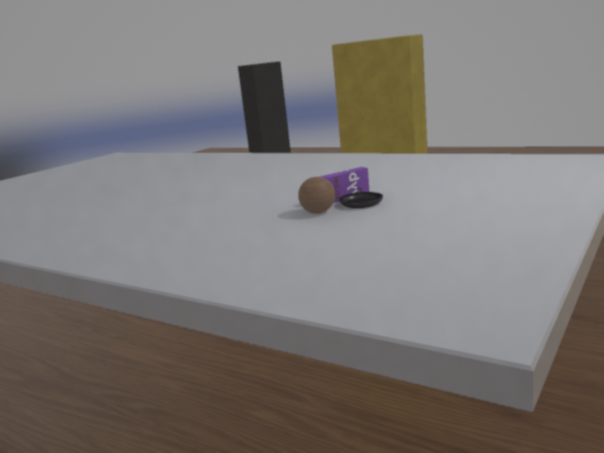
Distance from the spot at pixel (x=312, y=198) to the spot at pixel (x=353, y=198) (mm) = 81
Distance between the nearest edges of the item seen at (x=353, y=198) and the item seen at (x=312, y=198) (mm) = 11
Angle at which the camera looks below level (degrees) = 17
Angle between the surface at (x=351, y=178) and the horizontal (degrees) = 90
